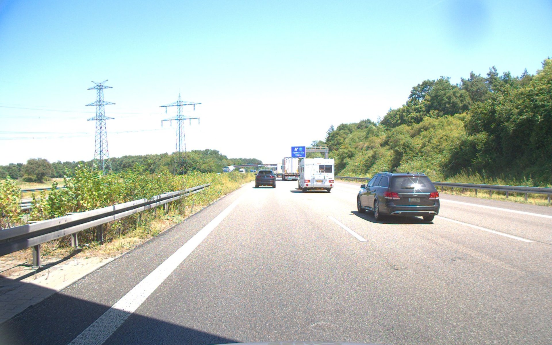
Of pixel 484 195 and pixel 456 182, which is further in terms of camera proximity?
pixel 456 182

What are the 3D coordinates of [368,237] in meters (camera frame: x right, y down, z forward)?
(2.07, 1.52, 10.91)

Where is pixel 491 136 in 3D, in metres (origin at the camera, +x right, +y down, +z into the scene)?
(17.18, -2.55, 37.86)

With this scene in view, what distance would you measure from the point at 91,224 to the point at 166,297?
3.46 metres

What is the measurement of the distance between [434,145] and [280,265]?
50.4m

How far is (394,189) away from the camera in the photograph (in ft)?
42.6

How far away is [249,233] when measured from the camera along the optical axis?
1143cm

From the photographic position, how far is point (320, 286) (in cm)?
620

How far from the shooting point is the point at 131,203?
1087 cm

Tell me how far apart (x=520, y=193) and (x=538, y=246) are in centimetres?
2051

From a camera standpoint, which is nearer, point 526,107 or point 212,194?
point 212,194

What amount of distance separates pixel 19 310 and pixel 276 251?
474cm

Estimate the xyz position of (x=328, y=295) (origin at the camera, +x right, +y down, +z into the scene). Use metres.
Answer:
(0.59, 1.49, 5.76)

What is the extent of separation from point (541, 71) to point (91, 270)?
35.6 metres

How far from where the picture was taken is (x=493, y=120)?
39817mm

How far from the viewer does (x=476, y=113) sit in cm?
4082

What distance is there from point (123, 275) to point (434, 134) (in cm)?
5614

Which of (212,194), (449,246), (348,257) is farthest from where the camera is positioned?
(212,194)

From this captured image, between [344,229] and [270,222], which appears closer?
[344,229]

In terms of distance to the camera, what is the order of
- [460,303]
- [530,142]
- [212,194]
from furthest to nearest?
[530,142] → [212,194] → [460,303]

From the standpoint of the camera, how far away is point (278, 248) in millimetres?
9298

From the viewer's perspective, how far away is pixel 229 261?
8.10 metres

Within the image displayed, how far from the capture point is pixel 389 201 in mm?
13530
